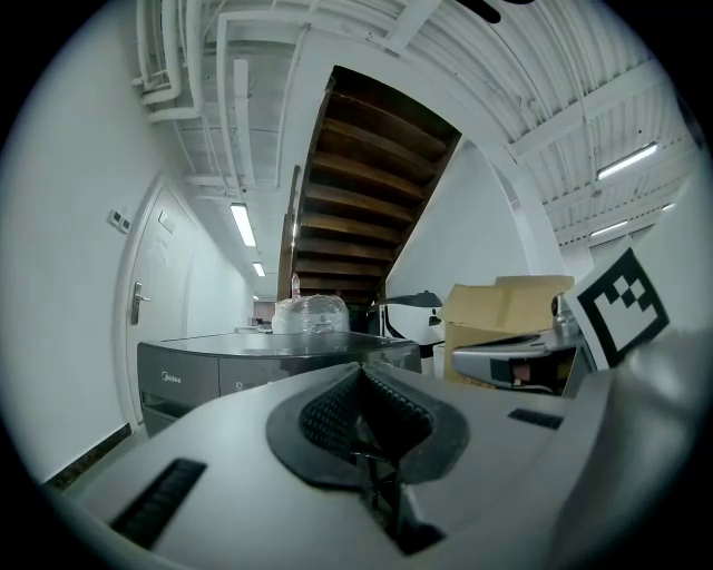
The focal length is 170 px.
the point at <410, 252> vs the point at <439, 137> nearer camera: The point at <439, 137>
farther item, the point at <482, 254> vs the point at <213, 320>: The point at <213, 320>
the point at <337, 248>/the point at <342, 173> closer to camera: The point at <342, 173>
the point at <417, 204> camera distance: 1.7 m
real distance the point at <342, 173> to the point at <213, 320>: 2.8 m
